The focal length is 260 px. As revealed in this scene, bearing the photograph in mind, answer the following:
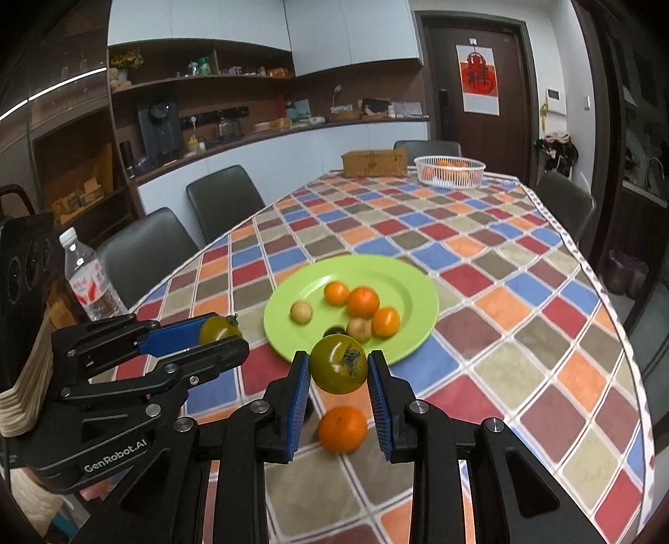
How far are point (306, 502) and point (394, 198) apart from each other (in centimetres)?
70.0

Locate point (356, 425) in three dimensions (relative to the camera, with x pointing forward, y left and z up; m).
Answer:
(0.177, -0.013, -0.105)

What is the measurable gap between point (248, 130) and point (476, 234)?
192.2 cm

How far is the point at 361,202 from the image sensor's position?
683mm

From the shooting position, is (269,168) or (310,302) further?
(269,168)

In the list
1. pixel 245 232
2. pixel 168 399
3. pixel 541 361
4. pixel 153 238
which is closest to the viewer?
pixel 168 399

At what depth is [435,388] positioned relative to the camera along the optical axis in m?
0.223

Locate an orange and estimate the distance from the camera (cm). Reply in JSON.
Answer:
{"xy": [342, 428], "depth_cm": 17.6}

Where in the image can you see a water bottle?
[89,279]

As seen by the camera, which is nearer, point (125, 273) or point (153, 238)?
point (125, 273)

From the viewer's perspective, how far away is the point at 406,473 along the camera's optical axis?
16.2 cm

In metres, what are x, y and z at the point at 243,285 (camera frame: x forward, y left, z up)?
(0.421, 0.162, 0.006)

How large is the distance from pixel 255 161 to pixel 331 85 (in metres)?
1.219

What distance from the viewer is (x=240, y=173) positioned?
1139 millimetres

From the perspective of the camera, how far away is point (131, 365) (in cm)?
28.6

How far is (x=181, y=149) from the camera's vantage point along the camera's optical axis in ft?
3.771

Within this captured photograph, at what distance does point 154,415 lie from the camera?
0.069 metres

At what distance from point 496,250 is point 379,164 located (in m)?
0.648

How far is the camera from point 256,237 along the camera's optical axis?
585 mm
